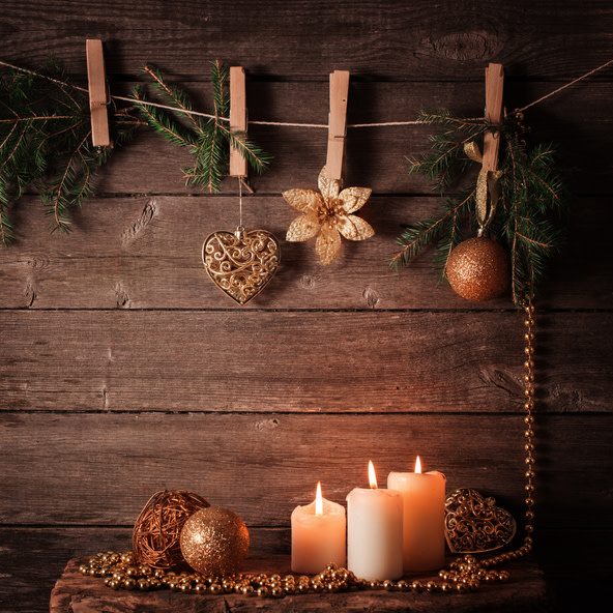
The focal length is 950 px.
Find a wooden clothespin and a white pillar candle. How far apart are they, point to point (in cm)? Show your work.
Wooden clothespin: pixel (238, 119), depth ≈ 68.8 cm
White pillar candle: pixel (374, 531), depth ≈ 63.4 cm
Difference across the image ≈ 30.0 cm
Depth difference = 68.8 − 63.4 = 5.4 cm
Total distance = √(difference across the image² + depth difference²) = √(30.0² + 5.4²) = 30.5 cm
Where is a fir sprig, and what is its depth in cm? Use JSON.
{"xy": [7, 138], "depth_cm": 69.5}
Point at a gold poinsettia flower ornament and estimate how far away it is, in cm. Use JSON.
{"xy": [328, 215], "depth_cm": 69.3}
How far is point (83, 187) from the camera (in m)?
0.701
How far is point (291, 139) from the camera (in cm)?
71.0
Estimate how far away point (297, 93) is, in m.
0.707
